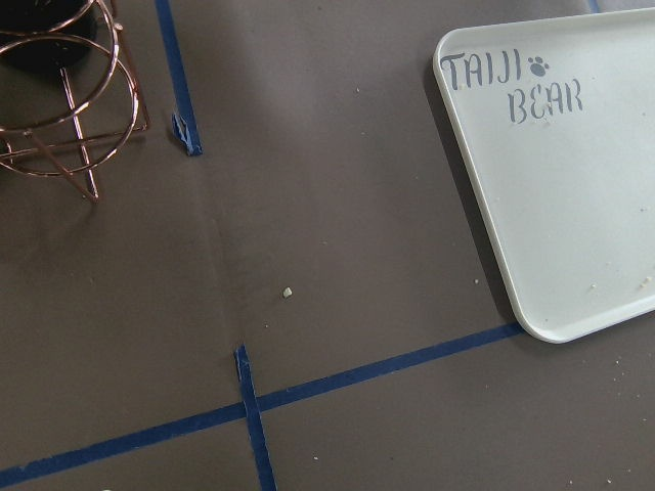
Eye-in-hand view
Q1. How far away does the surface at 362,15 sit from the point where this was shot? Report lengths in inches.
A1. Somewhere near 15.2in.

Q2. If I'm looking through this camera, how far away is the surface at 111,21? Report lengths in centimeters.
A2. Approximately 21.7cm.

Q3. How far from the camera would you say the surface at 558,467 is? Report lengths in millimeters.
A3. Around 354mm.

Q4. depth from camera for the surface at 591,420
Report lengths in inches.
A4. It's about 14.5in away.

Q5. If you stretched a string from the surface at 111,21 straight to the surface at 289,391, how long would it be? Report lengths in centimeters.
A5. roughly 23.5cm

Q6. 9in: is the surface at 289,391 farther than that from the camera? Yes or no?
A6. yes

